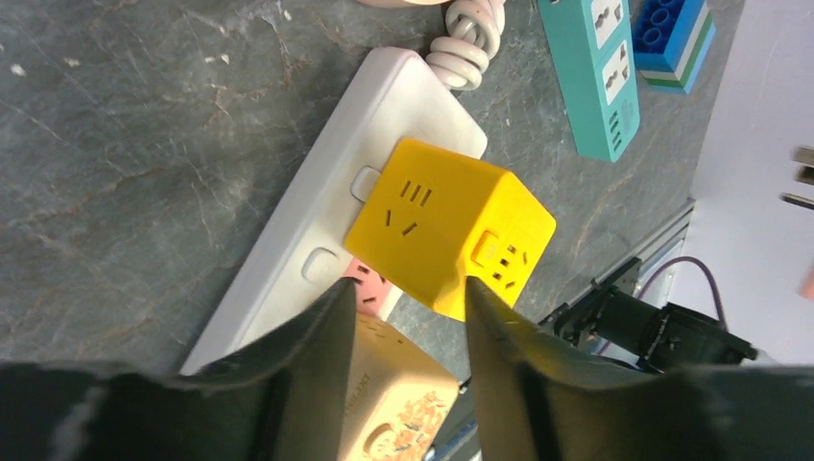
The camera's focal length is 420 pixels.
1. Is the yellow cube adapter narrow enough to be grasped by fingers that can open only to 27 mm?
Nope
2. which way does the long white power strip move in the image to get to the yellow cube adapter, up or down?
Down
